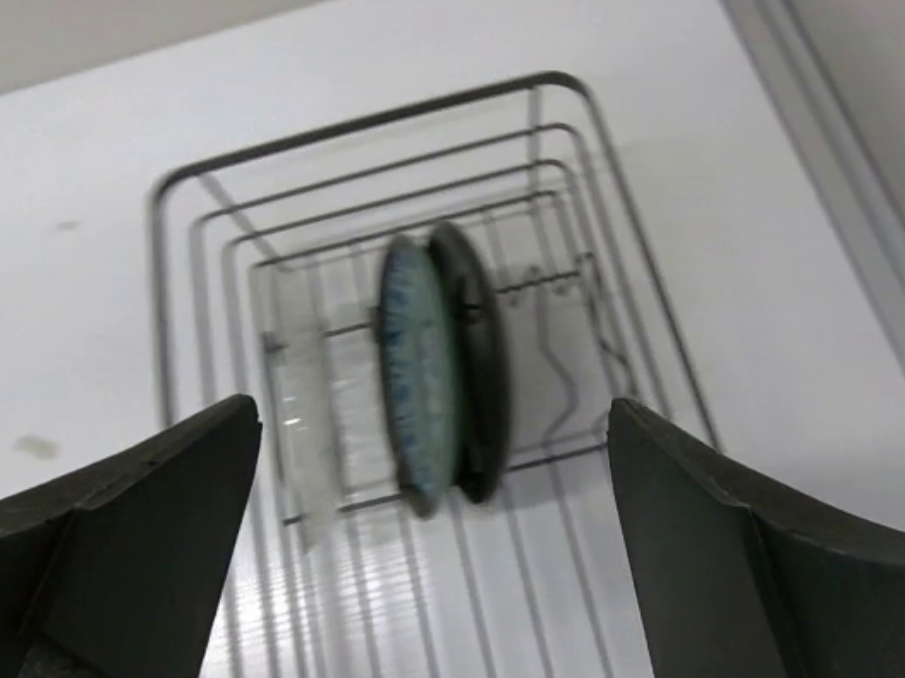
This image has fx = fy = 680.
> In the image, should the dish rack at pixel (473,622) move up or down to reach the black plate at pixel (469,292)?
up
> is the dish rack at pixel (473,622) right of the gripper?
yes
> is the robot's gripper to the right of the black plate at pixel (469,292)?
no
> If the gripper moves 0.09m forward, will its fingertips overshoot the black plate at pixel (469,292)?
no
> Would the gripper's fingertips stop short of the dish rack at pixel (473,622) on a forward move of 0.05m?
no
